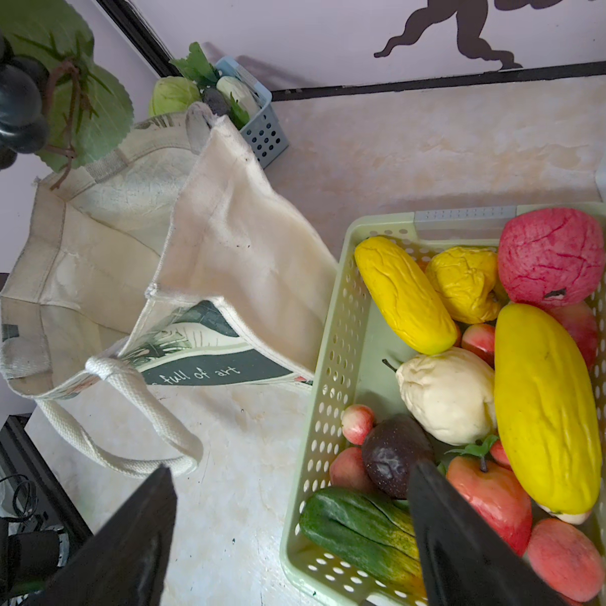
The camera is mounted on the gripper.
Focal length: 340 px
Q: From the camera's view, would pushing the cucumber on its left side make it slide toward the green leaf?
a) no
b) yes
A: a
Q: Sweeping your eyes left to right across the picture, which one do you see second, the green leaf or the cucumber?
a) the green leaf
b) the cucumber
A: b
Q: For the longest reach from an image edge to the red bumpy fruit located at [551, 256], should the arm enter from the left or right edge?
a) right
b) left
A: b
Q: To wedge a folded napkin into the gap between the red bumpy fruit located at [551, 256] and the pale pear, which side of the pale pear should it go against, from the camera's view: right or left?
a) left
b) right
A: b
Q: Considering only the green leaf and the dark avocado, is the green leaf in the background or the foreground?
a) the foreground
b) the background
A: a
Q: When rendering a z-buffer whose values increase with distance from the camera, which has the smaller value, the dark avocado or the green leaf?
a) the dark avocado
b) the green leaf
A: b
